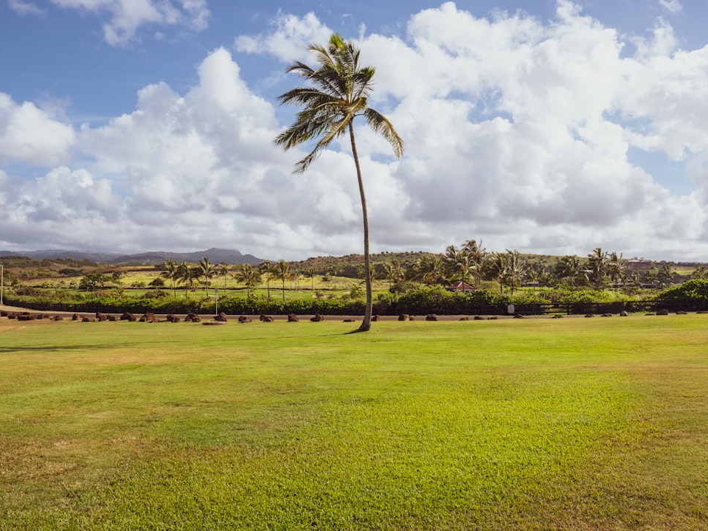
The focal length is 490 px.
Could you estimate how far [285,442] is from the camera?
7.41 m

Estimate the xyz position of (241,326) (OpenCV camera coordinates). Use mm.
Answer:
(-7862, 4262, 34193)

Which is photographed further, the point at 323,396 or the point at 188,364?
the point at 188,364

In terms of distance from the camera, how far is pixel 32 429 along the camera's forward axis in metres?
8.21

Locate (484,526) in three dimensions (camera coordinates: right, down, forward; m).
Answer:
(1.39, 2.78, 5.18)

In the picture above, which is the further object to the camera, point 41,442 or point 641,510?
point 41,442

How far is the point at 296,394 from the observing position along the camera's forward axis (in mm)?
10242

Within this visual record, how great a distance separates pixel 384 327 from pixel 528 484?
965 inches

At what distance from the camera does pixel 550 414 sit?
8.47 m

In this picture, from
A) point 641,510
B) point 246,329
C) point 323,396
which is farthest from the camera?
point 246,329

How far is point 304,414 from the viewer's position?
878 cm

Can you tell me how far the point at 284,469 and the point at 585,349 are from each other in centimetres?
1415

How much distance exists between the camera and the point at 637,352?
647 inches

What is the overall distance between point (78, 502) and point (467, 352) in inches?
509

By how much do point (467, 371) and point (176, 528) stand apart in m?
8.78

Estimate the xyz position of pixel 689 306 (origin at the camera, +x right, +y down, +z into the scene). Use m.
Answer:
(29.61, 3.61, 42.57)

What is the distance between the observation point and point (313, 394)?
33.5ft

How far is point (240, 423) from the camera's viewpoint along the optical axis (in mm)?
8368

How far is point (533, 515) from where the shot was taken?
5.33 meters

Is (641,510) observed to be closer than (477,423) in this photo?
Yes

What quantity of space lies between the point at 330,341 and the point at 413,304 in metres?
26.1

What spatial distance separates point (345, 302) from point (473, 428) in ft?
131

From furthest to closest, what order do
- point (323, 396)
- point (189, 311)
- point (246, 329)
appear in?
point (189, 311)
point (246, 329)
point (323, 396)
